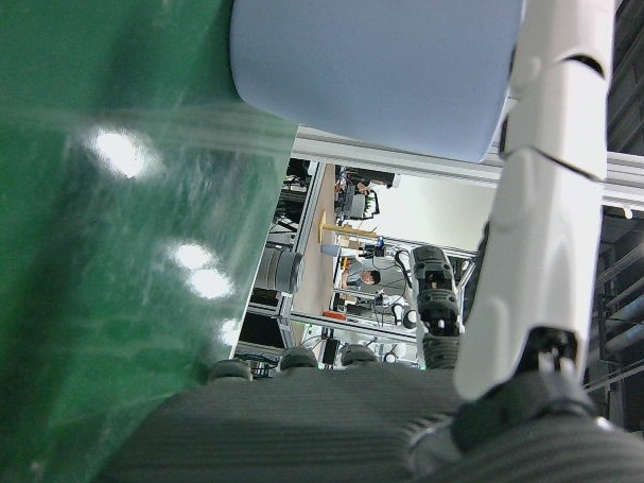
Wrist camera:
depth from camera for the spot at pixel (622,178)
56.4 cm
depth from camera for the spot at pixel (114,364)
12.4 cm
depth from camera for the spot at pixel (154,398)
16.1 cm
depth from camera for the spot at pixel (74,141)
8.4 cm
